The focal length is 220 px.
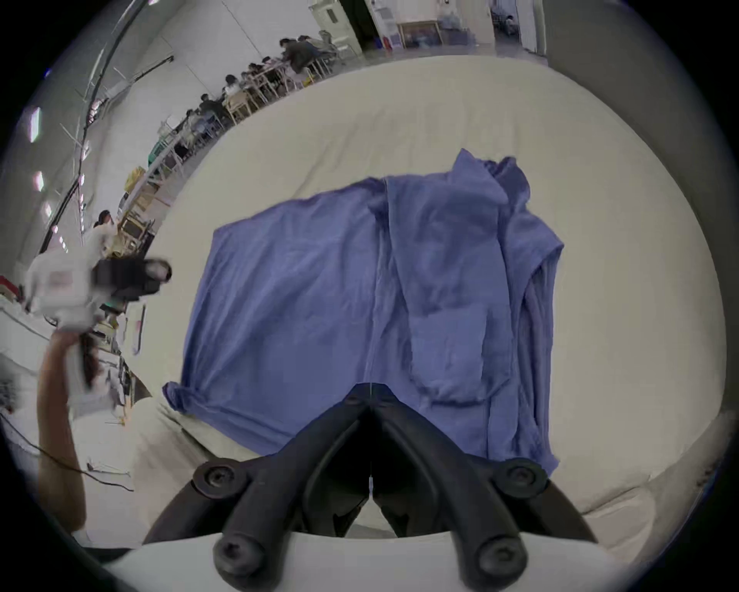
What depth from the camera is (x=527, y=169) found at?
22.5 centimetres

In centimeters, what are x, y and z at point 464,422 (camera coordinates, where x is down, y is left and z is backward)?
(10.9, -8.2, -15.9)

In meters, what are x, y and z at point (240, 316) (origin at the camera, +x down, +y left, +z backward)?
(0.029, 0.186, -0.280)

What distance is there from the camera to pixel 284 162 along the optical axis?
1.361ft

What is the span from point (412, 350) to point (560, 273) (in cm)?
17.9

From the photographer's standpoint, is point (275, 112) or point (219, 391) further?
point (275, 112)

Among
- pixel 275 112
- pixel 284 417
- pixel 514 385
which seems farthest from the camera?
pixel 275 112

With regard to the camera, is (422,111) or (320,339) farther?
(422,111)

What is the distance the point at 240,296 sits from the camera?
29.8cm

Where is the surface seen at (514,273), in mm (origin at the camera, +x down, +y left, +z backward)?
(-23, -143, -185)

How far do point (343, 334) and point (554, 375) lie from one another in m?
0.215

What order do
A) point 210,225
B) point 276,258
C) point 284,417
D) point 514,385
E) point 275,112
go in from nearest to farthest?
point 514,385 < point 284,417 < point 276,258 < point 210,225 < point 275,112

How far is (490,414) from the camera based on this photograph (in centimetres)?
15.4

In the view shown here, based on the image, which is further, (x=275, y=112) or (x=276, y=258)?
(x=275, y=112)

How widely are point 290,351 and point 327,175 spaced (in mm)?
290

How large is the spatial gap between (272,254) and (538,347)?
1.159ft

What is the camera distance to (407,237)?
221 mm

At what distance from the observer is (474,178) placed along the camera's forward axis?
230mm

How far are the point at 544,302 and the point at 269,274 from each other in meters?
0.340

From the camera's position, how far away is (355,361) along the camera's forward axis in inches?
8.32

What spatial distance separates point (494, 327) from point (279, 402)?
241 millimetres

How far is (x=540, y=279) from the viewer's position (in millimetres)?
176

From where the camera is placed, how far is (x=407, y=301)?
208 millimetres
